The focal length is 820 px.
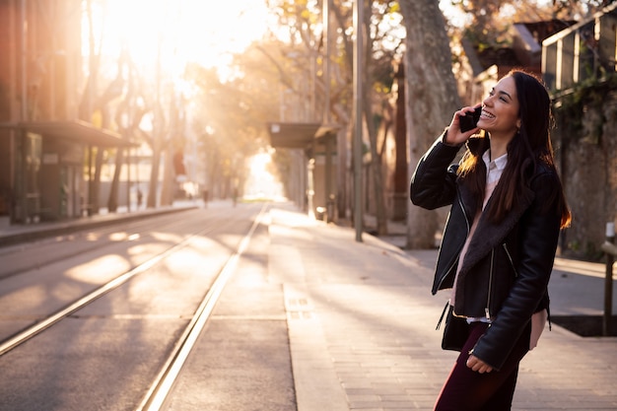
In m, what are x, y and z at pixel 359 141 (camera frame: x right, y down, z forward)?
(1.17, -1.48, 18.86)

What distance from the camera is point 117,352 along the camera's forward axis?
646cm

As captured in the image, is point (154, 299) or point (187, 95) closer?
point (154, 299)

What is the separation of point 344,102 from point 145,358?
29118mm

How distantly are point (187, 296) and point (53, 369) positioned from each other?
398 centimetres

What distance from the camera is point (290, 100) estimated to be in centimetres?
5334

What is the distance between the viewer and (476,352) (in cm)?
263

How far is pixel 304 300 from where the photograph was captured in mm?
9219

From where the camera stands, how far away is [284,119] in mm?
48625

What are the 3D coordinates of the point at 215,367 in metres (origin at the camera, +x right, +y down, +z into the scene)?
(-0.67, 1.17, 5.89)

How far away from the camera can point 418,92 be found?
13164 millimetres

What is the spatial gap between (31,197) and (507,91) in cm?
2482

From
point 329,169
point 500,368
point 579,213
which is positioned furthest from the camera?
point 329,169

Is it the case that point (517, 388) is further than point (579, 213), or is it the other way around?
point (579, 213)

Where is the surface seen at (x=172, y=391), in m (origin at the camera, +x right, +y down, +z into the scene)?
(-0.86, 1.18, 5.17)

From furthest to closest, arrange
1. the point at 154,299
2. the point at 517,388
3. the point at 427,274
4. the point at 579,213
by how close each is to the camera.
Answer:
the point at 579,213 > the point at 427,274 > the point at 154,299 > the point at 517,388

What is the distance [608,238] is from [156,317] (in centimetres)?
441

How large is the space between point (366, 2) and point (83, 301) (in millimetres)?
14460

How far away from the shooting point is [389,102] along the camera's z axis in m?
34.8

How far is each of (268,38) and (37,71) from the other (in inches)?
372

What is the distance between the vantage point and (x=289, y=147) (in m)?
38.4

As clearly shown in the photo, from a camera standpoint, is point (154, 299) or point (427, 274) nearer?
point (154, 299)

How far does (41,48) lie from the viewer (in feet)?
115
